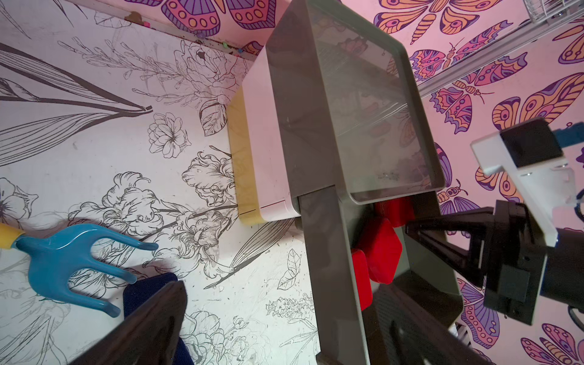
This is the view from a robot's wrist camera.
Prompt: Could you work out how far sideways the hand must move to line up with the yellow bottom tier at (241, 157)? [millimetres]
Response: 62 millimetres left, more or less.

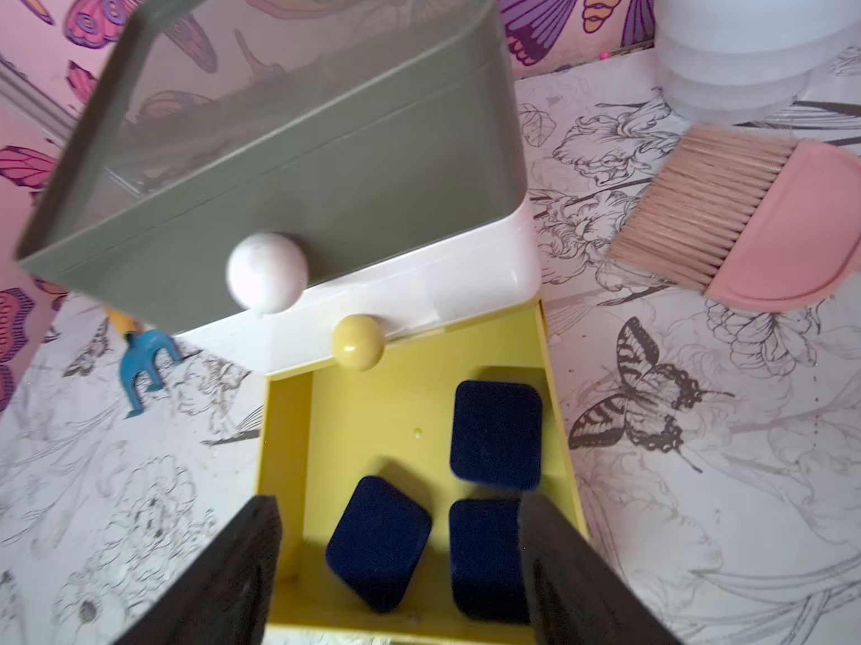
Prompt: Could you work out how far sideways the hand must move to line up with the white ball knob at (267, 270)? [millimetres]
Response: 48 millimetres left, more or less.

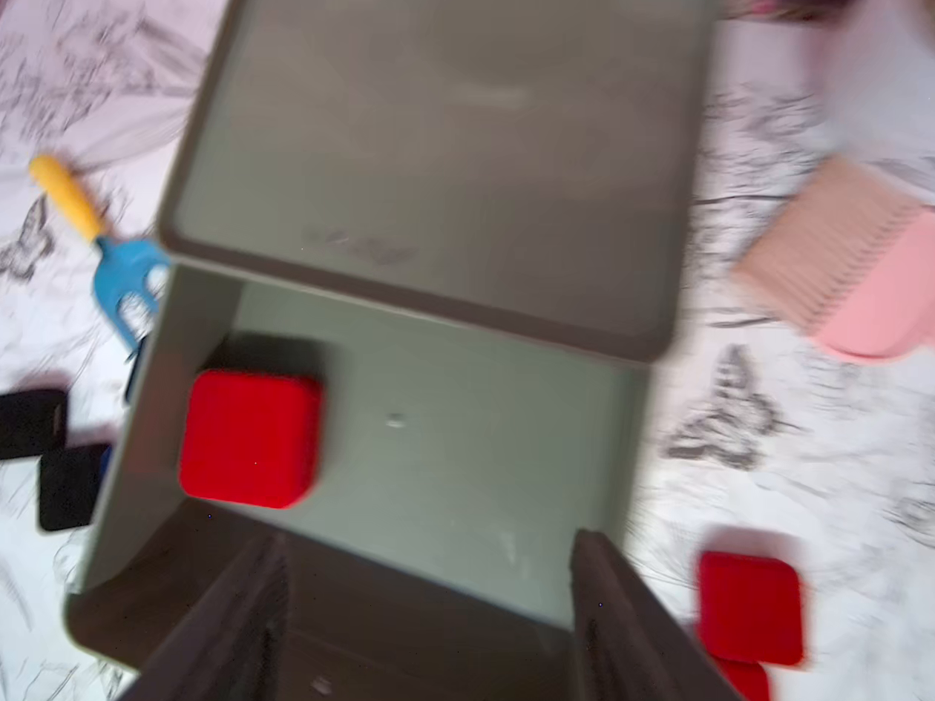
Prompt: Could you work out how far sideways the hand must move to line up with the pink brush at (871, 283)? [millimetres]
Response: 300 millimetres right, more or less.

